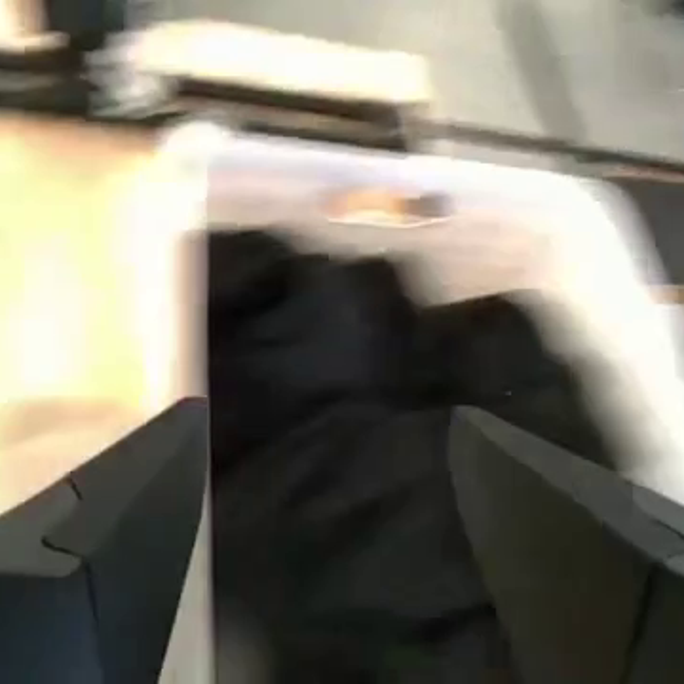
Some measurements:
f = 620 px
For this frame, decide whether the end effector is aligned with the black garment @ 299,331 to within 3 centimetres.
no
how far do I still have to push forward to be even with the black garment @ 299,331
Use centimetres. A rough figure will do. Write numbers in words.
thirty centimetres
